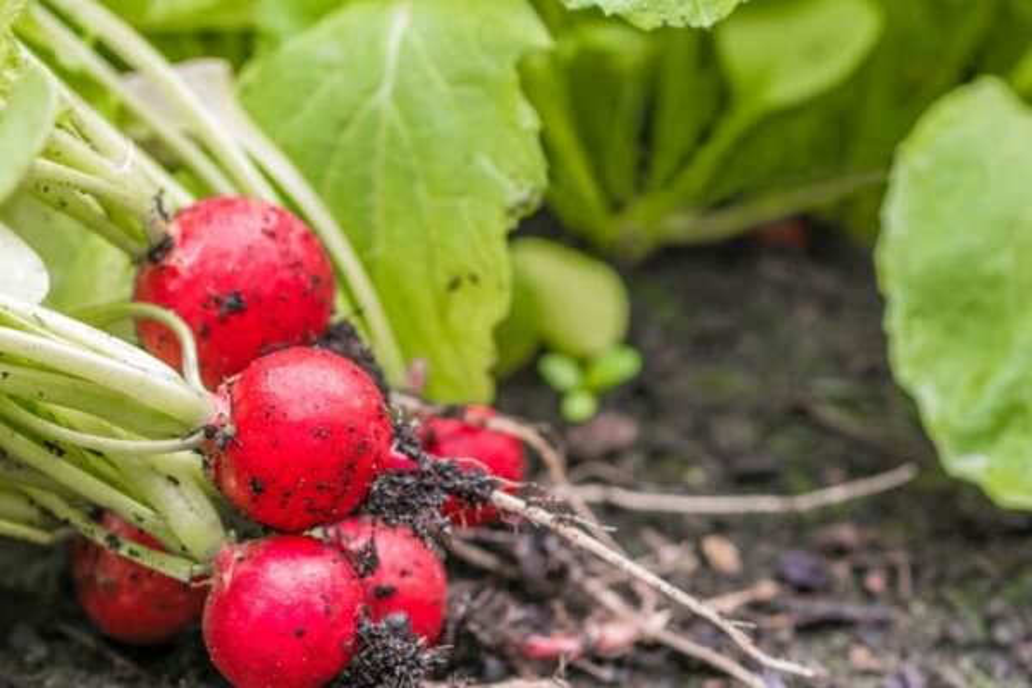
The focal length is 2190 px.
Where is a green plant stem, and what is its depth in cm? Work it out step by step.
Position in the image: (761, 210)
Edges: (656, 239), (886, 176)
Span in pixels = √((886 − 656)² + (239 − 176)²) = 238 px
True span ≈ 5.1 cm
Depth = focal length × true span ÷ span in pixels = 2190 × 5.1 ÷ 238 = 46.9 cm
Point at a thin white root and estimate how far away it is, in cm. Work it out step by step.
Position in the image: (743, 501)
Edges: (558, 494), (915, 473)
Span in pixels = √((915 − 558)² + (494 − 473)²) = 358 px
True span ≈ 6.4 cm
Depth = focal length × true span ÷ span in pixels = 2190 × 6.4 ÷ 358 = 39.2 cm
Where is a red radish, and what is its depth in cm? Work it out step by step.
Position in the image: (236, 284)
Edges: (140, 324), (327, 258)
Span in pixels = √((327 − 140)² + (324 − 258)²) = 198 px
True span ≈ 3.0 cm
Depth = focal length × true span ÷ span in pixels = 2190 × 3.0 ÷ 198 = 33.2 cm
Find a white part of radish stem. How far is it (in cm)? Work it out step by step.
Position in the image: (109, 539)
Edges: (23, 489), (193, 578)
Span in pixels = √((193 − 23)² + (578 − 489)²) = 192 px
True span ≈ 2.8 cm
Depth = focal length × true span ÷ span in pixels = 2190 × 2.8 ÷ 192 = 31.9 cm
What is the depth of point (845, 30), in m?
0.43
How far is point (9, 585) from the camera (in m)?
0.36
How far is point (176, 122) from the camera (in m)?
0.36
